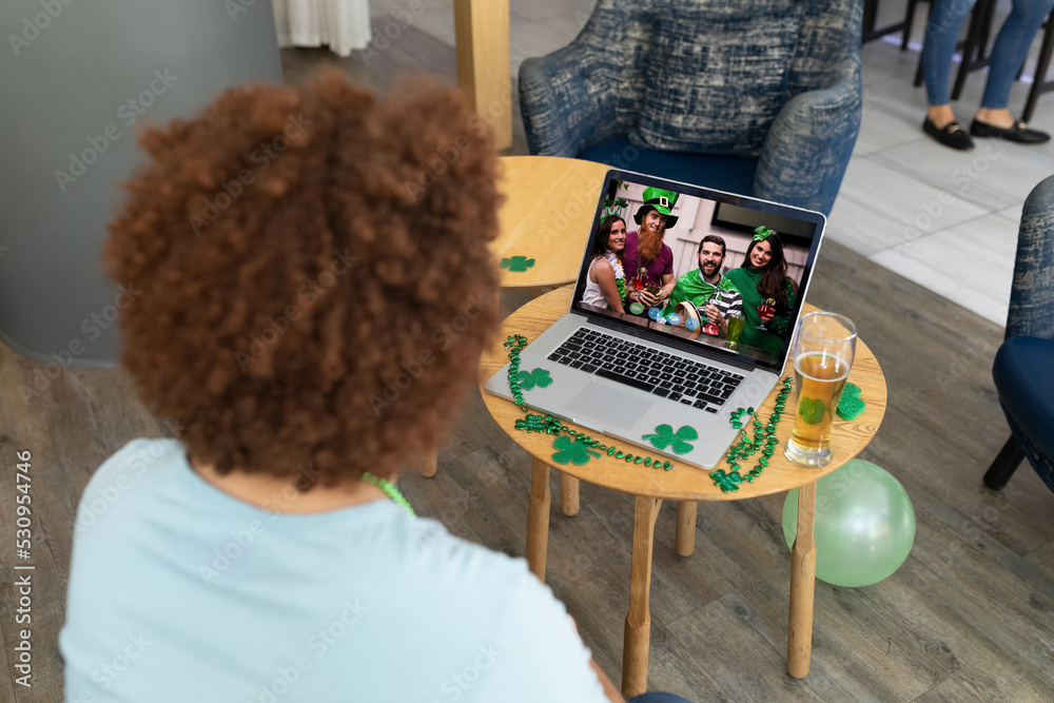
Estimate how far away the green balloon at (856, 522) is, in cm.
156.7
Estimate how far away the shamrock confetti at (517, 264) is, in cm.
172.9
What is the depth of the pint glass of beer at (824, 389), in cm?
120.6
